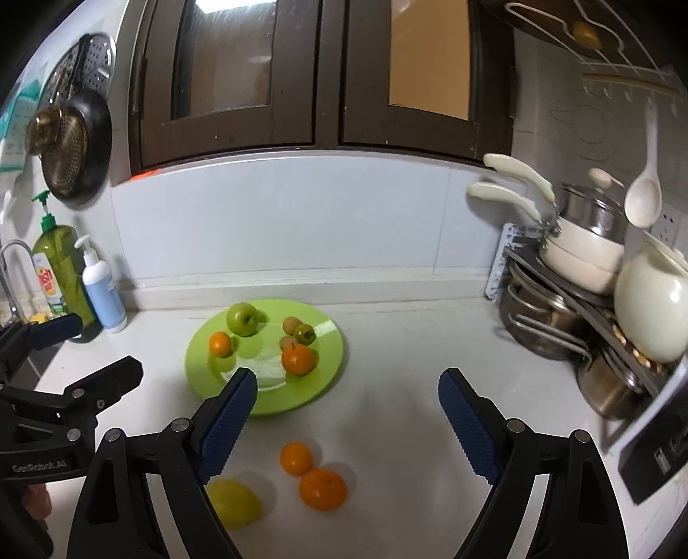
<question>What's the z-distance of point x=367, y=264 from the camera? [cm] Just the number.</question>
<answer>45.6</answer>
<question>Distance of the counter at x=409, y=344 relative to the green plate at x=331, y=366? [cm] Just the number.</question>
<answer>13.1</answer>
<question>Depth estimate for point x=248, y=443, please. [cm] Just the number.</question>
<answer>23.9</answer>
